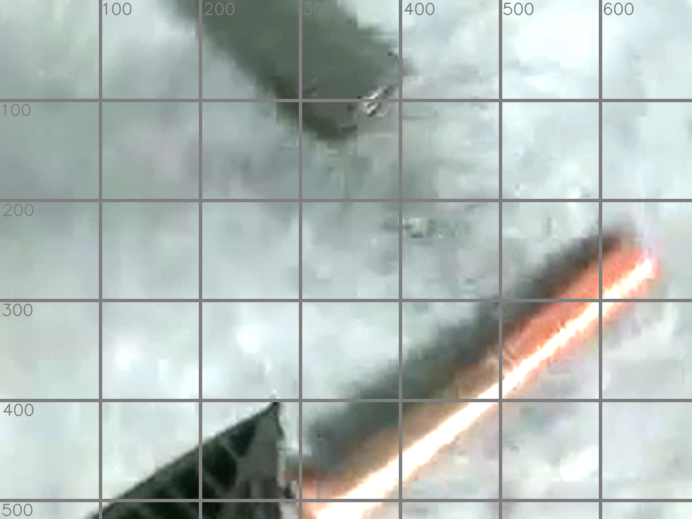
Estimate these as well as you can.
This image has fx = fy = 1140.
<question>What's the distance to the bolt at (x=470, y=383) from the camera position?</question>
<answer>Somewhere near 17.9cm.</answer>
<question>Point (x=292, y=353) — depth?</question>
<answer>18.3cm or so.</answer>
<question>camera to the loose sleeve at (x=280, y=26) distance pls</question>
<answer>17.4cm.</answer>
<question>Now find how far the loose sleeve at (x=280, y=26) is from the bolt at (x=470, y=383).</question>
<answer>Somewhere around 6.2cm.</answer>
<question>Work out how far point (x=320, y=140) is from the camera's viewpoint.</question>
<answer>Close to 18.3cm.</answer>
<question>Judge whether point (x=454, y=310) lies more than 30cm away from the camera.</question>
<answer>No</answer>
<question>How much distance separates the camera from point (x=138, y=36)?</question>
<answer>18.5cm, roughly.</answer>
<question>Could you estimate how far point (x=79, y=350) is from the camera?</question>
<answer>Roughly 18.4cm from the viewpoint.</answer>
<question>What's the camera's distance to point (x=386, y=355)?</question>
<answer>I'd estimate 18.2cm.</answer>
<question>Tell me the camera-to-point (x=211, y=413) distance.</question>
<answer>Maybe 18.3cm.</answer>
